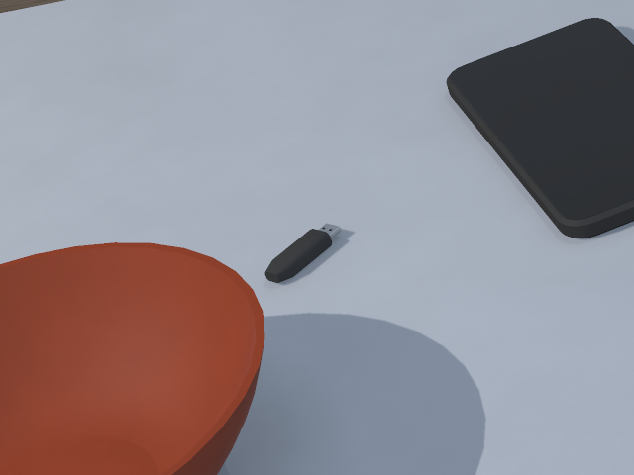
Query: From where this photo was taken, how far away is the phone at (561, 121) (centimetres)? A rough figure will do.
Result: Approximately 84 centimeters.
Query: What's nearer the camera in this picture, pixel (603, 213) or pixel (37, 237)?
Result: Closer: pixel (603, 213)
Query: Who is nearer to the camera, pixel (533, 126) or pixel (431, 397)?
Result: It's pixel (431, 397).
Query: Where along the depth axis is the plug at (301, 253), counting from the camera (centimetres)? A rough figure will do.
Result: 82 centimeters, roughly.
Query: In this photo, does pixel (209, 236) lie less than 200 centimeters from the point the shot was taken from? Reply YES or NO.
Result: YES
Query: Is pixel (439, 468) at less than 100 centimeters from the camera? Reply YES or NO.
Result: YES
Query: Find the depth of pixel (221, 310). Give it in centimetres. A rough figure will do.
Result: About 73 centimeters.
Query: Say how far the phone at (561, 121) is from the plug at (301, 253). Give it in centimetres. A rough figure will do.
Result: It comes to 11 centimeters.
